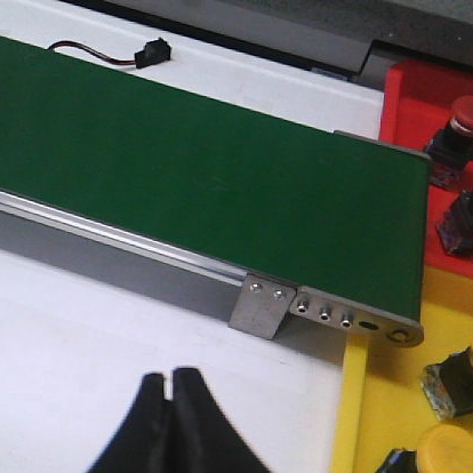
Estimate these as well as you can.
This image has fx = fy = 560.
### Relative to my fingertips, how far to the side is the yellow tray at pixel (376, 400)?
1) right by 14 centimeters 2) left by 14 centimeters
1) right by 14 centimeters

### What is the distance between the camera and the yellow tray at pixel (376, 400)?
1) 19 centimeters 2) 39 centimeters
2) 39 centimeters

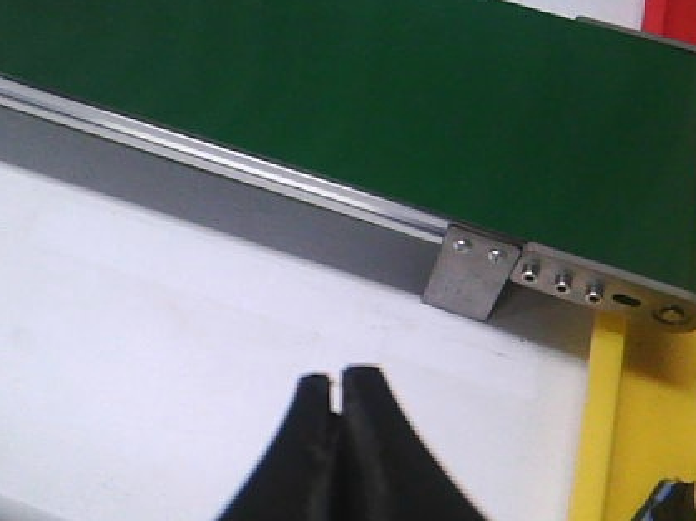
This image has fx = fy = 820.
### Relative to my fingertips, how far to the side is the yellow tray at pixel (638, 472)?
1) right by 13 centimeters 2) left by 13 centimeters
1) right by 13 centimeters

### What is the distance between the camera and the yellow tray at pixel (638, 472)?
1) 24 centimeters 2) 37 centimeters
2) 37 centimeters

